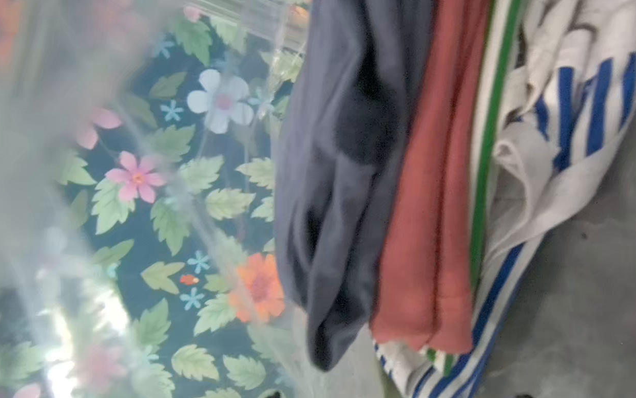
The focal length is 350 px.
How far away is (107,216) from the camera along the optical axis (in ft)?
1.800

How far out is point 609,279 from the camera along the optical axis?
3.68 inches

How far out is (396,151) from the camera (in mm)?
106

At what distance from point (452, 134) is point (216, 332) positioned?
54.2 cm

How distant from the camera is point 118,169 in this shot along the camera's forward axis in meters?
0.553

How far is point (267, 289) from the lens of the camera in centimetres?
57.3

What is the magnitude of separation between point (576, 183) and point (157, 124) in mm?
567

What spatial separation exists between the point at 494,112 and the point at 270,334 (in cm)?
54.0

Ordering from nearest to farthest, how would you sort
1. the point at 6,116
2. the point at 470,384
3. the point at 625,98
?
1. the point at 625,98
2. the point at 470,384
3. the point at 6,116

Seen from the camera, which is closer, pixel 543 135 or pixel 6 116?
pixel 543 135

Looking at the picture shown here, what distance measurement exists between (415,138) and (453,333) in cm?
6.4

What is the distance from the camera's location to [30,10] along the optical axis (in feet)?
1.737

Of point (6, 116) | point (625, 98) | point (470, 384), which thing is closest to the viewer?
point (625, 98)

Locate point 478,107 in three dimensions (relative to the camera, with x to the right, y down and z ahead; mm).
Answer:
(49, -26, 100)

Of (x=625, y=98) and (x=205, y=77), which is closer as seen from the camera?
(x=625, y=98)

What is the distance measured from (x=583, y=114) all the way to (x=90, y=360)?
0.636 meters

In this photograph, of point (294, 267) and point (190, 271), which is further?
point (190, 271)

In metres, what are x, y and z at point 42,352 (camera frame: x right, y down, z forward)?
(-0.358, 0.194, 0.529)

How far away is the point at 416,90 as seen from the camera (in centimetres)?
10.4

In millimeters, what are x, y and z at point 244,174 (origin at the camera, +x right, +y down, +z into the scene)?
(-109, -35, 578)

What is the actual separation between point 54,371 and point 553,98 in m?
0.653

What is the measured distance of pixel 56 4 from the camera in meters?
0.535

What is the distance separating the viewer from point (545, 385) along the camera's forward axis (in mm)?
107
